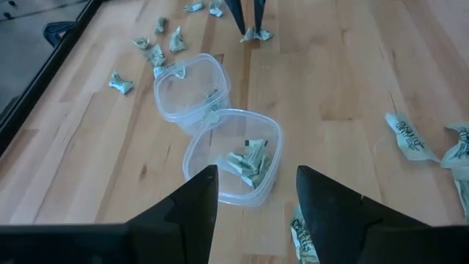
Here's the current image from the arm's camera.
The distance from the fingertips to the stray wrapper at (411,142) is nineteen centimetres.
